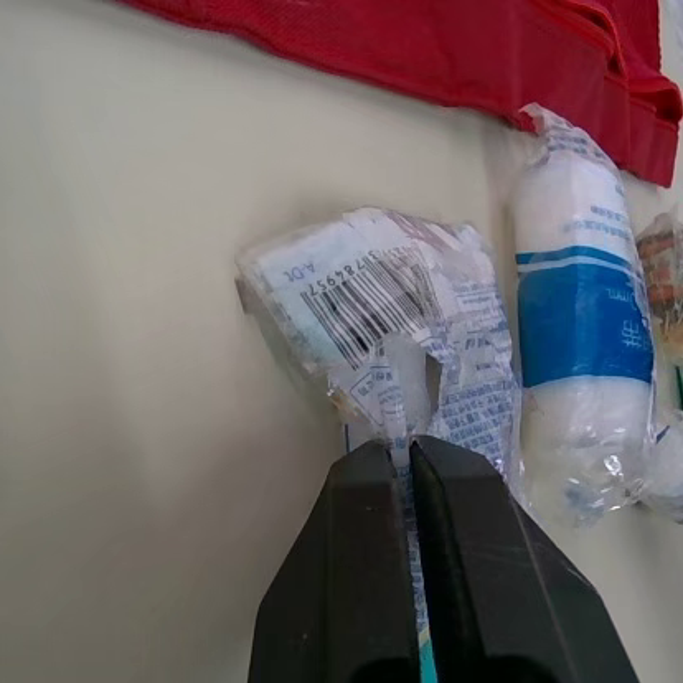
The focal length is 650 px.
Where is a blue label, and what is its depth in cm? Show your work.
Position in the image: (583, 325)
Edges: (582, 249), (587, 374)
Size in the image = sqrt((587 - 582)**2 + (374 - 249)**2) = 125 px
Real size ~ 3.6 cm
Distance from the camera = focal length * real size / size in the image = 650 * 3.6 / 125 = 18.7 cm
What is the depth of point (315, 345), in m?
0.099
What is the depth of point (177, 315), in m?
0.091
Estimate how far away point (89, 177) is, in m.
0.083
